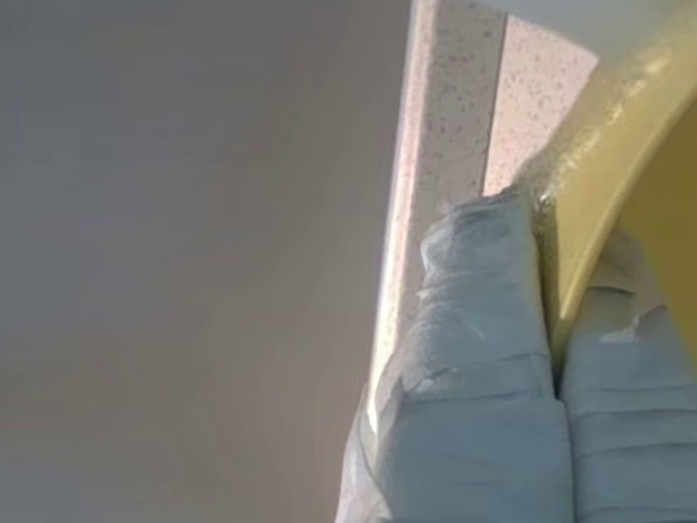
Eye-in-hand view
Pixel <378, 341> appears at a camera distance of 51 cm.
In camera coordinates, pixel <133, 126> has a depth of 43 cm.
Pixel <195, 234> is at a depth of 45 cm.
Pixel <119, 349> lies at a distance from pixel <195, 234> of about 7 cm.
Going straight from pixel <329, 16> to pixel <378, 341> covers 17 cm.
